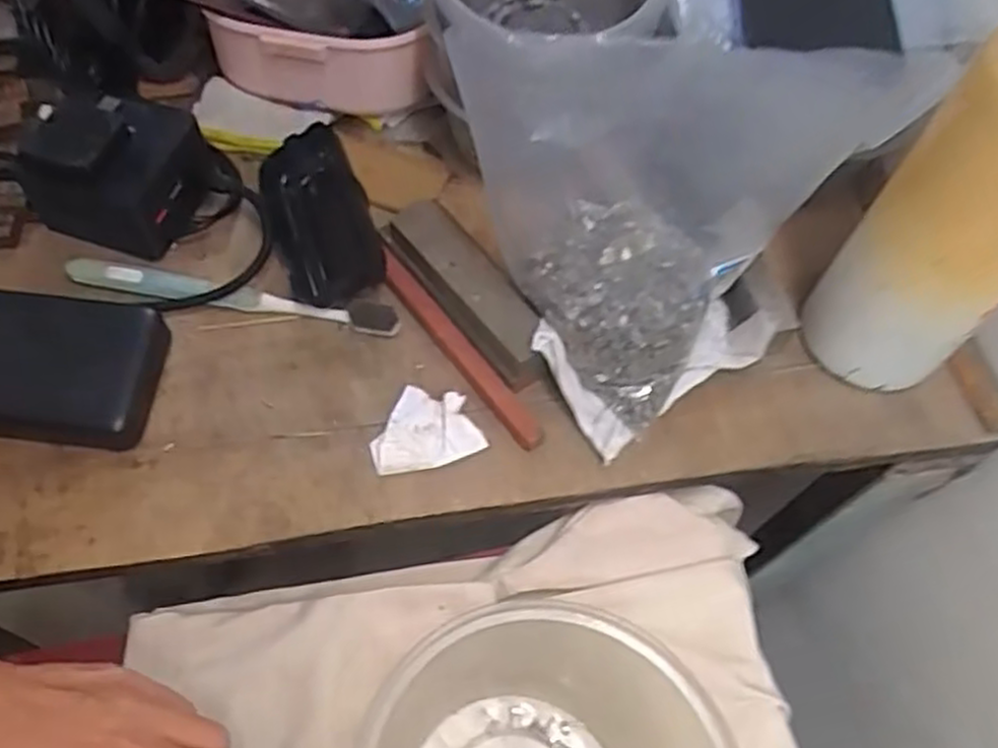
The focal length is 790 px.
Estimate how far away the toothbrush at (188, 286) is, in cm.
42.4
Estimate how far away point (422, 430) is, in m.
0.39
